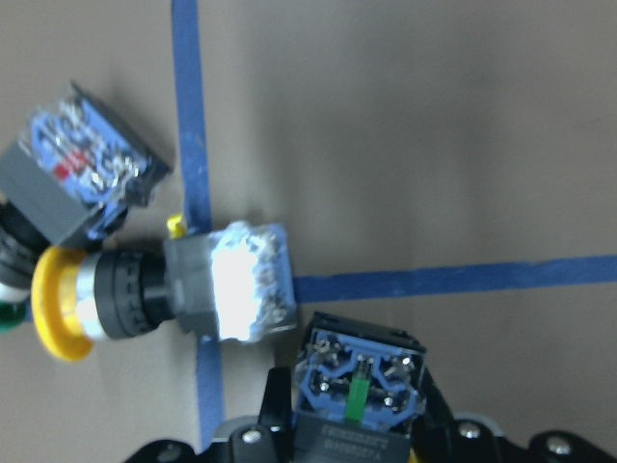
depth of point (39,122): 13.5 centimetres.
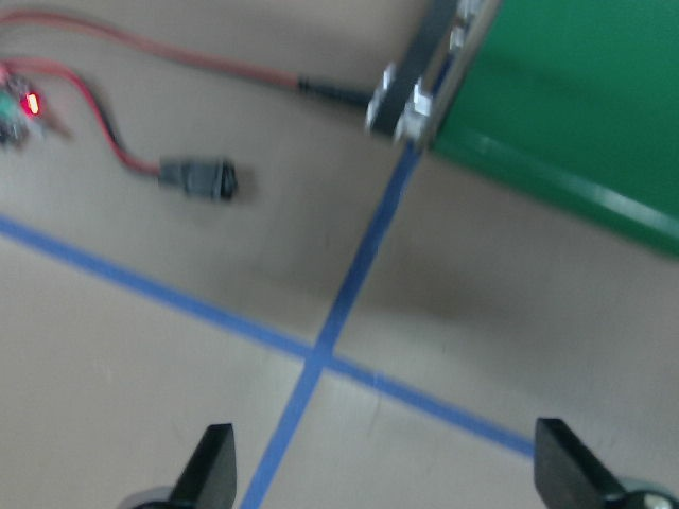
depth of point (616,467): 26.0 centimetres.
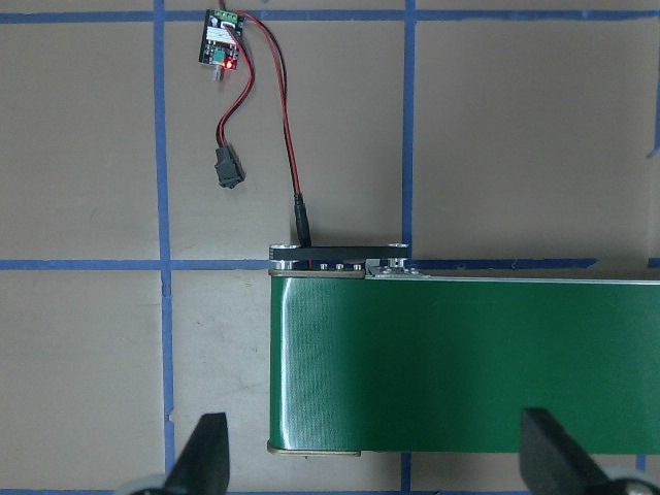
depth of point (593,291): 40.1 centimetres.
